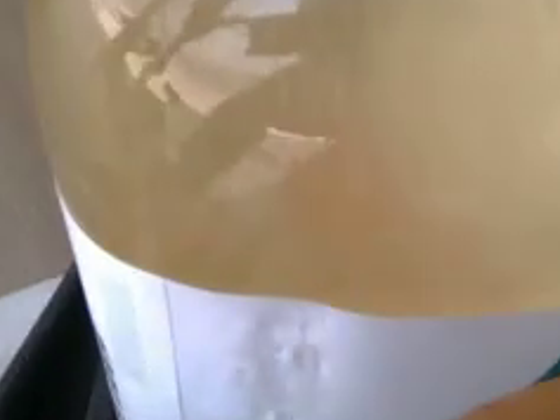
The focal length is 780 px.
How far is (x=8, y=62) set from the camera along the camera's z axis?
1.657 ft

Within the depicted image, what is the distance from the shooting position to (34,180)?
463mm

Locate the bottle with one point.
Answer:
[447,168]

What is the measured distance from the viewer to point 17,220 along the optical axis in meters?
0.442

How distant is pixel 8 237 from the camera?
1.422 feet

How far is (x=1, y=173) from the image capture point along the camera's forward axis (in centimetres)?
45.5

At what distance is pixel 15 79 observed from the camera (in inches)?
19.68
